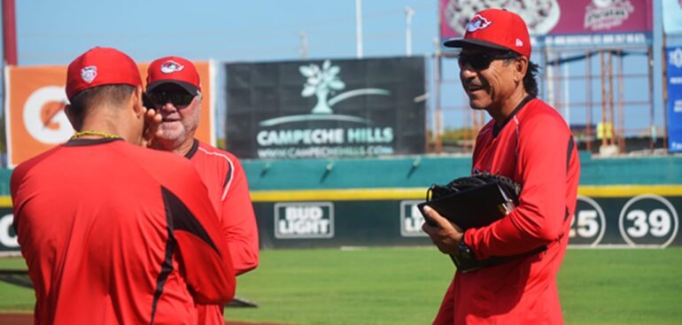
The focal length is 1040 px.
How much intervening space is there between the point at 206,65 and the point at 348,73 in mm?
3704

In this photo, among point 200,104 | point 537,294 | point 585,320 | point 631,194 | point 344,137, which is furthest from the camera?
point 344,137

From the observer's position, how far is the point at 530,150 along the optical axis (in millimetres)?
3951

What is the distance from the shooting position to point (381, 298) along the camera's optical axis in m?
13.1

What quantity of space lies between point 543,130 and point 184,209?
1489mm

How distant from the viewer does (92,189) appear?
317 centimetres

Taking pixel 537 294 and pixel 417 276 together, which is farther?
pixel 417 276

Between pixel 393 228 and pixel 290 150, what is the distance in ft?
22.0

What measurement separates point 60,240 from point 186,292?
43 cm

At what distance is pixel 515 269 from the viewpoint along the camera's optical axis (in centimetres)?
409

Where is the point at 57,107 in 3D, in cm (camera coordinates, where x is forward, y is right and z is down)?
(2784, -762, -147)

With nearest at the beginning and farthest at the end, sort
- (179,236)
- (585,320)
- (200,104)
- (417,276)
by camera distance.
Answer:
(179,236)
(200,104)
(585,320)
(417,276)

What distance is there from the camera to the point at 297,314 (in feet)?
38.6

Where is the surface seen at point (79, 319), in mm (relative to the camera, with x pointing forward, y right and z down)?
(3191, -805, 482)

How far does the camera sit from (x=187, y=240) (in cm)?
323

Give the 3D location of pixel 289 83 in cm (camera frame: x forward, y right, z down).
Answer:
(2730, -136, -207)

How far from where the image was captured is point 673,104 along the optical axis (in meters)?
25.5

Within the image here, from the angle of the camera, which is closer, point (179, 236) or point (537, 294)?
point (179, 236)

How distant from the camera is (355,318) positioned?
11414mm

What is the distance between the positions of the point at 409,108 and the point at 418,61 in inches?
48.7

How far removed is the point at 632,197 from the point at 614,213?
0.48m

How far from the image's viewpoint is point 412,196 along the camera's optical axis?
21.5 meters

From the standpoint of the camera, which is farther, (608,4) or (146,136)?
(608,4)
